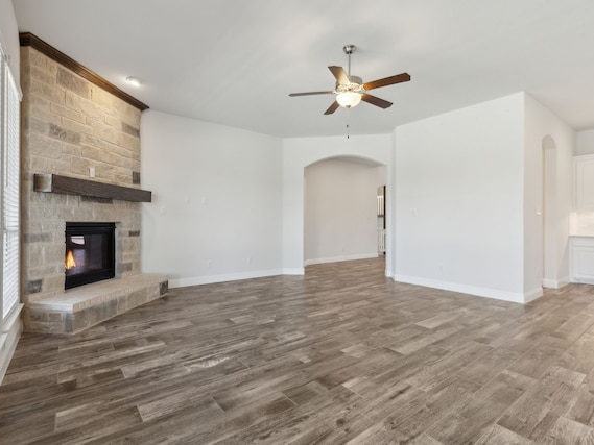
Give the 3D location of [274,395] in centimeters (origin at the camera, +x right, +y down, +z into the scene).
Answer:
(-16, 116, 203)

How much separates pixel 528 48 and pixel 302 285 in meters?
4.40

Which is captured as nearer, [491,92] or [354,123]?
[491,92]

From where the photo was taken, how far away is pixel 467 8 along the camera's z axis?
256 centimetres

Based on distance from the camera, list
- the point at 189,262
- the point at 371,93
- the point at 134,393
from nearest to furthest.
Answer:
the point at 134,393, the point at 371,93, the point at 189,262

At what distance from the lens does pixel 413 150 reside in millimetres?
5641

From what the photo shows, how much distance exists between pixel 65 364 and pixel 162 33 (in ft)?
10.1

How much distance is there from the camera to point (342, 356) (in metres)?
2.60

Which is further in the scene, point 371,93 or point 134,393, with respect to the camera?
point 371,93

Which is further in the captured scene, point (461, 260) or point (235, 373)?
point (461, 260)

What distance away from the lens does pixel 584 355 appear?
2.70 metres

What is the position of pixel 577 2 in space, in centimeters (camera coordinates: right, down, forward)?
(230, -180, 251)

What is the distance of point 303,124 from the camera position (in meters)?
5.63

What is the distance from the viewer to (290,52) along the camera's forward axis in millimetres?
3200

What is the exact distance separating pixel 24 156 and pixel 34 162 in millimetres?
96

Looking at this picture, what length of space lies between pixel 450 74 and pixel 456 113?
1.46 metres

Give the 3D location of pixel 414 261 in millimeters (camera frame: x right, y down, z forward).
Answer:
(2195, 720, 5673)

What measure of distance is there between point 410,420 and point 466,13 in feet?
10.4

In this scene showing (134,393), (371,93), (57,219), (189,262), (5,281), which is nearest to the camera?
(134,393)

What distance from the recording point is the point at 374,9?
255 centimetres

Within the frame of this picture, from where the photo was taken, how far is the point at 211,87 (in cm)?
406

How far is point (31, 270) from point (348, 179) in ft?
24.4

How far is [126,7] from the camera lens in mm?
2543
